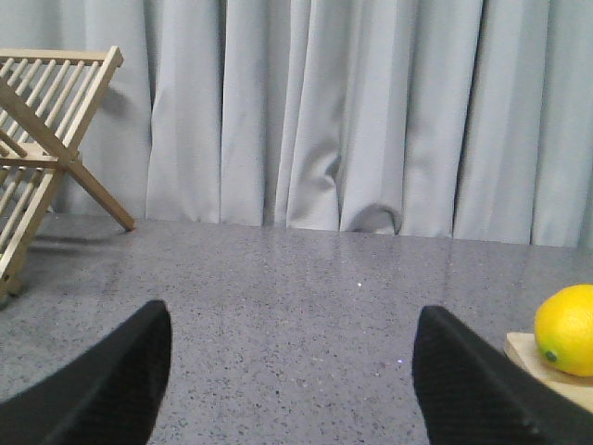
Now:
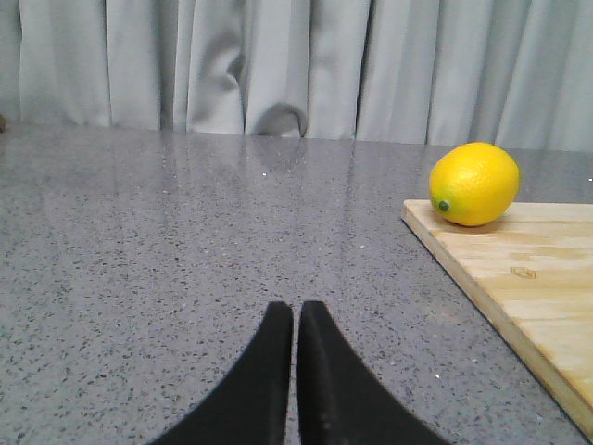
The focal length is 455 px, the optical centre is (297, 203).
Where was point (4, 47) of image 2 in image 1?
[137, 157]
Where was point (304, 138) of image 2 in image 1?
[399, 236]
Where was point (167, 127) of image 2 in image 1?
[268, 223]
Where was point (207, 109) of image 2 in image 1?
[305, 207]
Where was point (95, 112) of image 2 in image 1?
[207, 209]
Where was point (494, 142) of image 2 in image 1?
out of view
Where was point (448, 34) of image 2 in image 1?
[552, 135]
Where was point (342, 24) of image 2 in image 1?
[438, 129]
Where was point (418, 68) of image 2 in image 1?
[519, 169]
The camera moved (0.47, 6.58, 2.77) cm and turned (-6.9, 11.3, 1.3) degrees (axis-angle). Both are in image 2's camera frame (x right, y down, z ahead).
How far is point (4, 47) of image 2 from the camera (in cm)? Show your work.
Same point in image 1: (137, 157)
Lens distortion: small
Without the rotation = (137, 157) rotated by (6.9, -11.3, -1.3) degrees = (20, 98)
Parallax in y = 98 - 47 = 51 px
Pixels from centre = 98 - 203 = -105 px
Depth = (focal length * move down - pixels from centre * move ahead) / parallax = (455 * 6.58 - (-105) * 2.77) / 51 = (2993.9 - (-290.85)) / 51 = 3284.75 / 51 = 64.4 cm
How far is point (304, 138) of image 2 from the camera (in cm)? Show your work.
Same point in image 1: (399, 236)
Lens distortion: small
Without the rotation = (399, 236) rotated by (6.9, -11.3, -1.3) degrees = (308, 180)
Parallax in y = 180 - 138 = 42 px
Pixels from centre = 180 - 203 = -23 px
Depth = (focal length * move down - pixels from centre * move ahead) / parallax = (455 * 6.58 - (-23) * 2.77) / 42 = (2993.9 - (-63.71)) / 42 = 3057.61 / 42 = 72.8 cm
